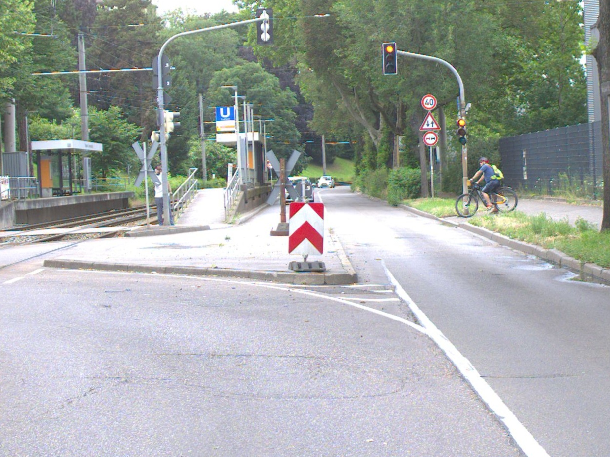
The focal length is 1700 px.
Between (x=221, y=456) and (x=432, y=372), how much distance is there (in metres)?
4.20

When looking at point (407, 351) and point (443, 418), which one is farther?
point (407, 351)

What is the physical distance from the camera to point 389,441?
31.9 feet

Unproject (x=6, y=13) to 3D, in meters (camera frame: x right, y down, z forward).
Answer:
(-10.56, -7.55, 59.86)

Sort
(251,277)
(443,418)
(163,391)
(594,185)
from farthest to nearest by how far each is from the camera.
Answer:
(594,185) > (251,277) > (163,391) > (443,418)

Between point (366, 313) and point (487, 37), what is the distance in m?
51.3

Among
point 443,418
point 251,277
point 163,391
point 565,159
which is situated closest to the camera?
point 443,418

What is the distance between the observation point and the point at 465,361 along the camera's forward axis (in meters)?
14.0

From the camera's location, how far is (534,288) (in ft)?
77.0

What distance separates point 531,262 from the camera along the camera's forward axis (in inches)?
1171

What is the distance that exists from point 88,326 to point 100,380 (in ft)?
15.4

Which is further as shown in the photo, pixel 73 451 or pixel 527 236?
pixel 527 236

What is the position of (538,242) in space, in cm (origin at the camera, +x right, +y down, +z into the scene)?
(479, 29, 3468)

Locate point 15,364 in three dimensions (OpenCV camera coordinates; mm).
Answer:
(-2310, 1075, 13553)

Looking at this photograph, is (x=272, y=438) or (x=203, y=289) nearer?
(x=272, y=438)

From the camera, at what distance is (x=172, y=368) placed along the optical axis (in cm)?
1326

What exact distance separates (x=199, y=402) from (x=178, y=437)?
4.96 feet

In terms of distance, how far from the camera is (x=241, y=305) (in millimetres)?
20005

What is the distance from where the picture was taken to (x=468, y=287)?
2374 centimetres

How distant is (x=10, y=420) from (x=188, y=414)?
3.72ft

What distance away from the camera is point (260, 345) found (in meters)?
15.0

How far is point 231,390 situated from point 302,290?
34.8ft

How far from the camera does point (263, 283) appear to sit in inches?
938
